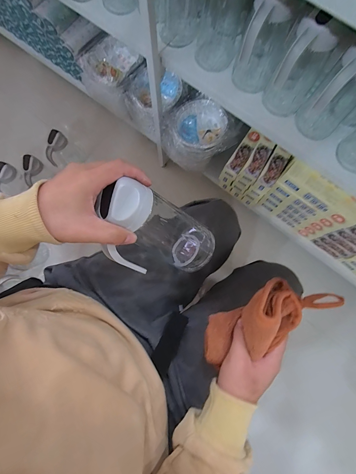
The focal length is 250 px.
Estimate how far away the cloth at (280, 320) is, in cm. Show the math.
Edges: (210, 364), (329, 293)
True size ~ 16.9 cm
Size in pixels = sqrt((329 - 210)**2 + (364 - 293)**2) = 139 px
Distance from the camera = focal length * true size / size in pixels = 250 * 16.9 / 139 = 30.4 cm
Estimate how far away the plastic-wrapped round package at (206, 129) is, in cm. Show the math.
Edges: (167, 155), (224, 110)
True size ~ 21.9 cm
Size in pixels = sqrt((224 - 167)**2 + (155 - 110)**2) = 73 px
Distance from the camera = focal length * true size / size in pixels = 250 * 21.9 / 73 = 75.0 cm
